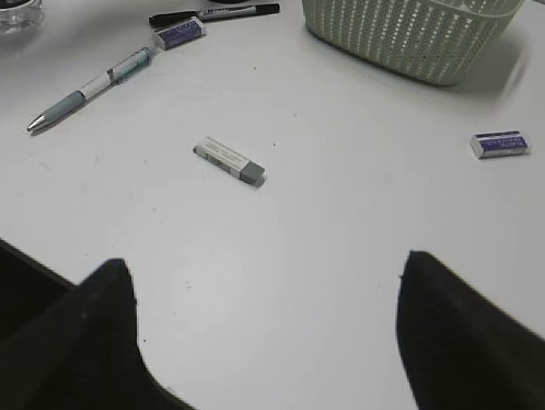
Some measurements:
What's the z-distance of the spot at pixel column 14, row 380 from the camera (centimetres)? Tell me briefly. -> About 7.4cm from the camera.
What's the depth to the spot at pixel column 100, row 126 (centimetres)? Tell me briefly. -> Approximately 44.2cm.
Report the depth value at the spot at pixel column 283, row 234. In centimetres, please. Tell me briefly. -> 39.4cm.
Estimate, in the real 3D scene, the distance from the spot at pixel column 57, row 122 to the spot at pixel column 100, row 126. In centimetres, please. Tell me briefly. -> Estimated: 3.4cm.
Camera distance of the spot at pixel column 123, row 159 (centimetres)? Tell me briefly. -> 42.4cm or so.
